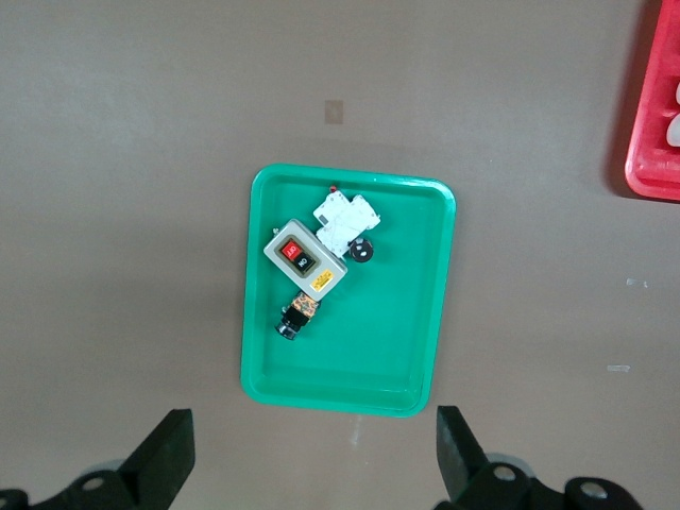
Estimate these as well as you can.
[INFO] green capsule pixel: green capsule not found
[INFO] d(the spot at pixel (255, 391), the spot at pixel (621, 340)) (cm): 52.2
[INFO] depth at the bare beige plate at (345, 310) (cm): not in the image
